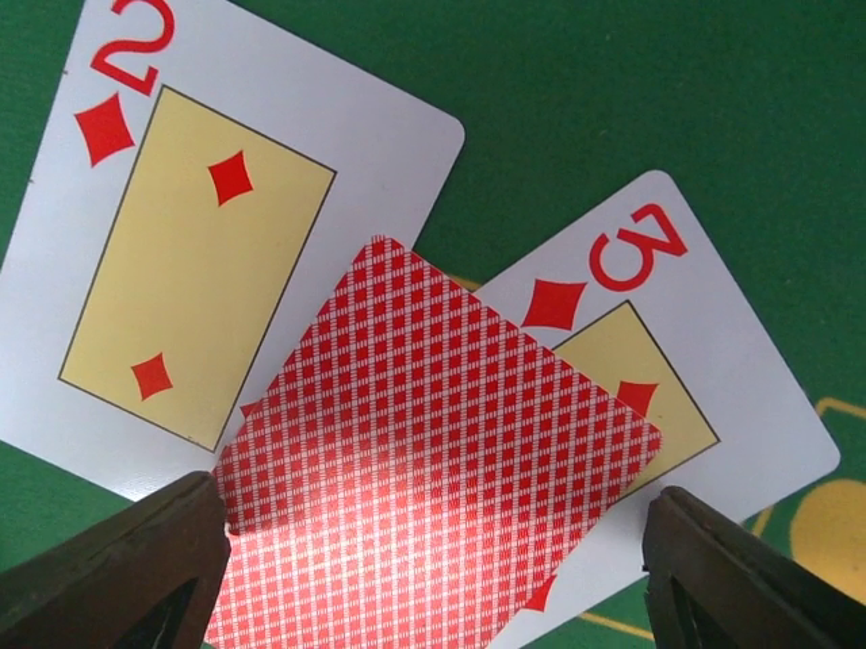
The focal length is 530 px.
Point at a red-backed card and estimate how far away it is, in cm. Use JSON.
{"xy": [425, 460], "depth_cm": 9.5}
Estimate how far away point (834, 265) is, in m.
0.086
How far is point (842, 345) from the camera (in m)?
0.089
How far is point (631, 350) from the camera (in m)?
0.090
